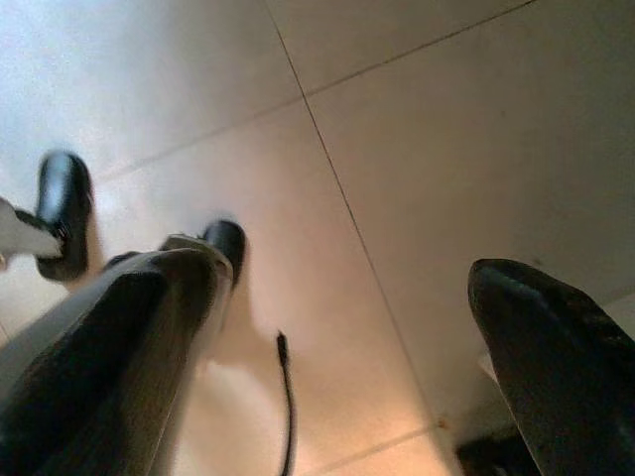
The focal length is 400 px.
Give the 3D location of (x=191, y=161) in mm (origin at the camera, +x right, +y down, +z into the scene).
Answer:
(-193, -111, 617)

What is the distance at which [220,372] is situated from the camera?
0.658 metres

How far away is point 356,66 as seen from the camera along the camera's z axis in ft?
2.000

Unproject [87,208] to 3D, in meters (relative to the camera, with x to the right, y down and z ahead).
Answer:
(-0.354, -0.038, 0.616)

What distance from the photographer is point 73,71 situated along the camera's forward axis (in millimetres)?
601

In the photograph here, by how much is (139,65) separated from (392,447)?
74.8cm

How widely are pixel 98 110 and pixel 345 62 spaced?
0.383 meters

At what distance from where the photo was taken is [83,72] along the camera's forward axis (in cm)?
60.1

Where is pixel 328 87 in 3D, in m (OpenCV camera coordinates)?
(0.017, -0.220, 0.606)

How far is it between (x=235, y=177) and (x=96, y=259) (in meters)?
0.256

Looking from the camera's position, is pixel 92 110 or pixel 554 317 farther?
pixel 92 110

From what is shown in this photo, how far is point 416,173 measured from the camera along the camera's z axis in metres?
0.620

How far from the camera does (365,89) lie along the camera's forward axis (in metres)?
0.609

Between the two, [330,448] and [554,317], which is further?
[330,448]

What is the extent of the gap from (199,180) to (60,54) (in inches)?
10.90

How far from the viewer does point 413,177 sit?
0.621 m

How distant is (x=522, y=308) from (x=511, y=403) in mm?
22

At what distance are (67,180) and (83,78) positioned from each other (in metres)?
0.156

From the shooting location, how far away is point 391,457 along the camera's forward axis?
27.63 inches

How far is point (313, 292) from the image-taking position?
64.6cm

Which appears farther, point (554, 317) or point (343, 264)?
point (343, 264)
